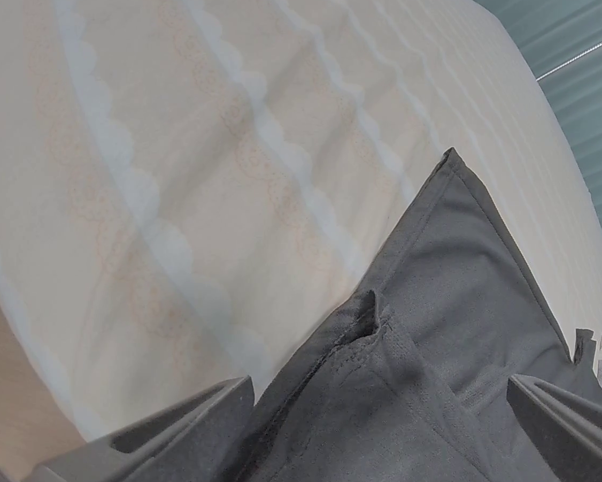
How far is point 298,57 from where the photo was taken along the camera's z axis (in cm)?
17.9

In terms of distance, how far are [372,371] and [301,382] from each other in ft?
0.128

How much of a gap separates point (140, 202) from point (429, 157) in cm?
21.7

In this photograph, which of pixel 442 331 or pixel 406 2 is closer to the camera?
pixel 442 331

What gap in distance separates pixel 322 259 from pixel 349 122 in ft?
0.331

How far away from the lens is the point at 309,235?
0.152 meters

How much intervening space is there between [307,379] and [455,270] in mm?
140

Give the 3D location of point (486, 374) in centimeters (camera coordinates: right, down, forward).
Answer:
(14.0, 10.7, 17.0)

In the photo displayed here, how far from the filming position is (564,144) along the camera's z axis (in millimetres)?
717

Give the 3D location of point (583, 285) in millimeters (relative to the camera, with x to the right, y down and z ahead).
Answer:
(588, 95, 386)

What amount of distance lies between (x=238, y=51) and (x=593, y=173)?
1.777 m

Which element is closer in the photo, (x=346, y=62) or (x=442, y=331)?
(x=442, y=331)

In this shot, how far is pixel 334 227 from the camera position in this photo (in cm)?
16.0

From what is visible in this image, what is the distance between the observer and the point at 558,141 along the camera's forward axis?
0.643m

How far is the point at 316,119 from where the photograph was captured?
172mm

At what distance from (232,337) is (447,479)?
0.518 feet

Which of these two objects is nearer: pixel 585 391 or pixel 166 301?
pixel 166 301

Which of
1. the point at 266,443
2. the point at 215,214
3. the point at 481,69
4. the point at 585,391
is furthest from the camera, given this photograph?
the point at 481,69

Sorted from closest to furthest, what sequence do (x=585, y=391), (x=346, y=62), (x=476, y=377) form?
(x=476, y=377) < (x=346, y=62) < (x=585, y=391)

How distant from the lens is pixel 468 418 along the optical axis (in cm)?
14.4

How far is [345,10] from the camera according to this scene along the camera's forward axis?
229 mm

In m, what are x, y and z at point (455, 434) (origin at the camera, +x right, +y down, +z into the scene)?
(0.091, 0.126, 0.135)

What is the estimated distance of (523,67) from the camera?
28.02 inches
